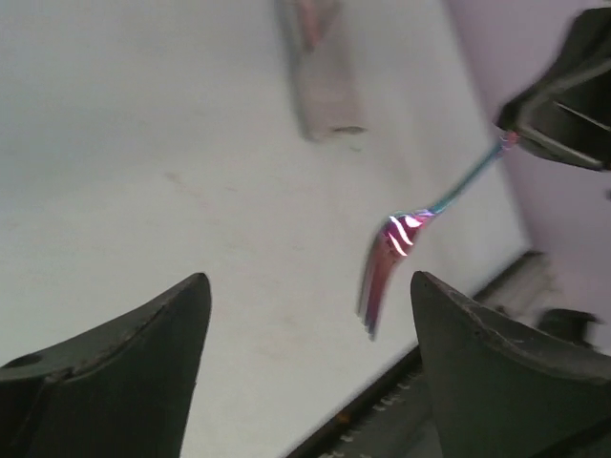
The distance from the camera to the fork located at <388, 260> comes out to 21.4 cm.
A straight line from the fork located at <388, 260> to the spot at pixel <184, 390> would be 12.8 cm long.
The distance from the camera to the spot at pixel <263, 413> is 36.3 cm.
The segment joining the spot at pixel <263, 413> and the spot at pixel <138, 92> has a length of 29.8 cm.
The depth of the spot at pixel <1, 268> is 26.8 cm.
